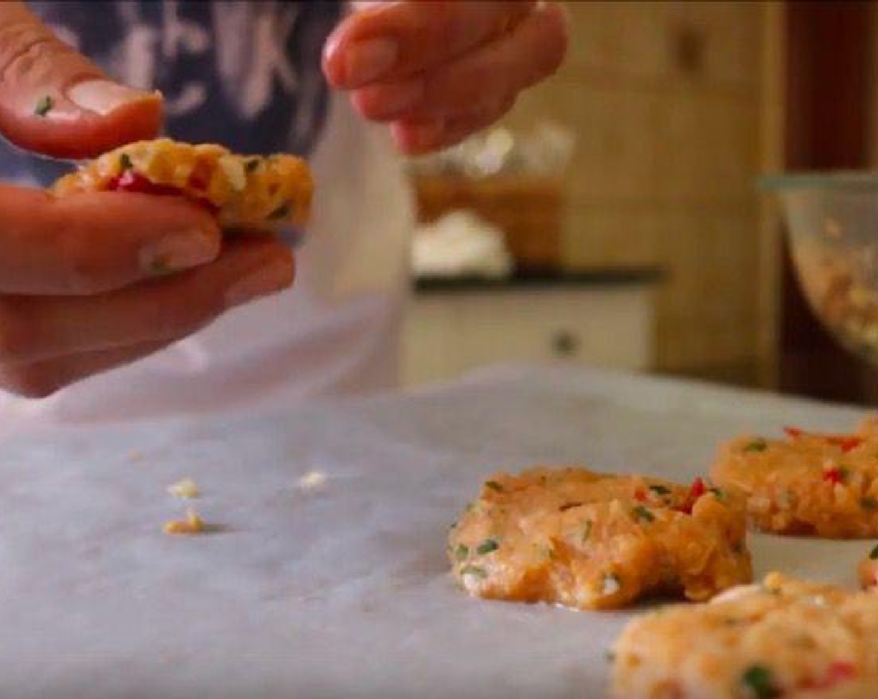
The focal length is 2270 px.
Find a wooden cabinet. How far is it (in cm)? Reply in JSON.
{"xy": [527, 328], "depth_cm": 328.5}
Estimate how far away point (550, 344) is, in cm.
332.3
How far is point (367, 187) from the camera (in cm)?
205.6
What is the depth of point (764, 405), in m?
1.987
